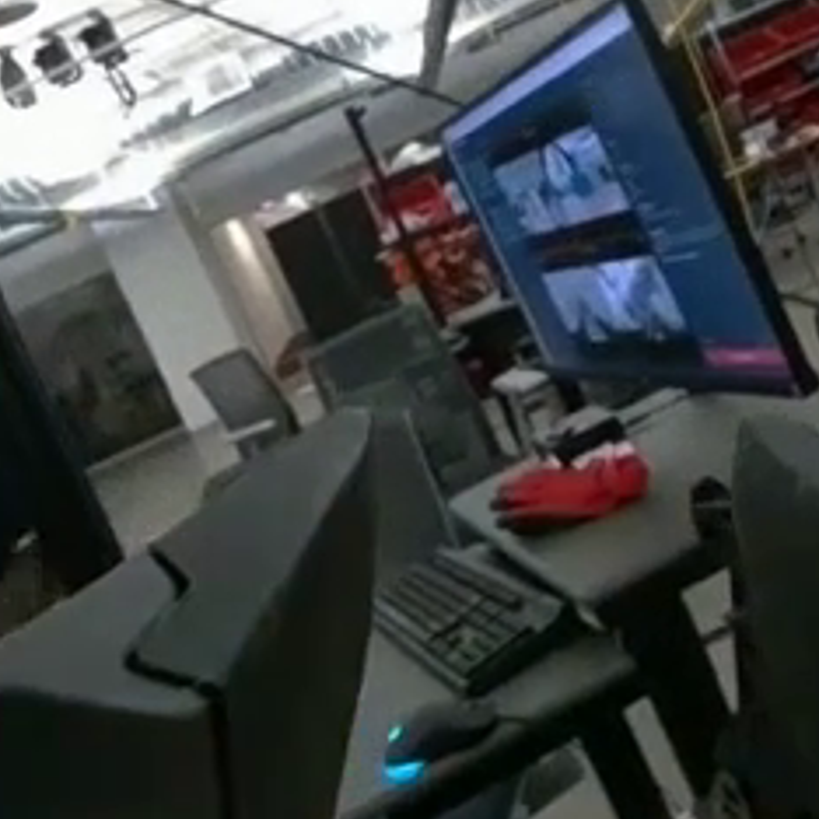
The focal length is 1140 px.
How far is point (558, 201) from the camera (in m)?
1.42
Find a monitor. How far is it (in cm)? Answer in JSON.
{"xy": [579, 159], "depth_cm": 129.3}
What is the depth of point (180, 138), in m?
5.45
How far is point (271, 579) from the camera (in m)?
0.07
